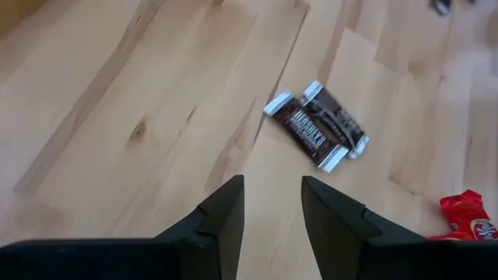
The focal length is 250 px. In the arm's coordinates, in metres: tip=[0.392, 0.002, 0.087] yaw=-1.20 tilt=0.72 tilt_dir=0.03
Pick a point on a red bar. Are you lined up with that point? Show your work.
Red bar: pixel (467, 216)
Spot straight below the gripper: (231, 203)
Error right in the image ≈ 0.216 m
Error up in the image ≈ -0.009 m
Image right, in the arm's axes = (cos(yaw), sin(yaw)) = (cos(-1.20), sin(-1.20)) = (0.362, -0.932)
Image up, in the arm's axes = (-sin(yaw), cos(yaw)) = (0.932, 0.362)
Move = error right · image right + error up · image up = 0.216 · (0.362, -0.932) + (-0.009) · (0.932, 0.362) = (0.070, -0.205) m
Target = tip + move = (0.392, 0.002) + (0.070, -0.205) = (0.462, -0.203) m
Distance to move = √(0.070² + (-0.205)²) = 0.217 m
Lined up (within 0.02 m)? 0.217 ≥ 0.02, so no
